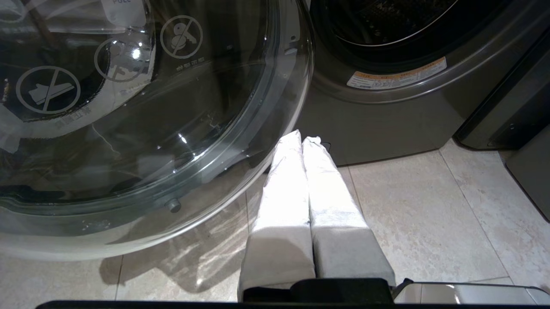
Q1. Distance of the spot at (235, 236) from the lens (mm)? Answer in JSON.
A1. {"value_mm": 794}

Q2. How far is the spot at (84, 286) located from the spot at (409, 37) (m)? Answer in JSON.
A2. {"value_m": 1.043}

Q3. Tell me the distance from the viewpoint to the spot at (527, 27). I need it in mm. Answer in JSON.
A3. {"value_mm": 596}

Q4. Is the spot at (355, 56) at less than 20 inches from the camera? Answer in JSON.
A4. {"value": false}

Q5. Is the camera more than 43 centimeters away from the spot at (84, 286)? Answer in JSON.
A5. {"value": true}

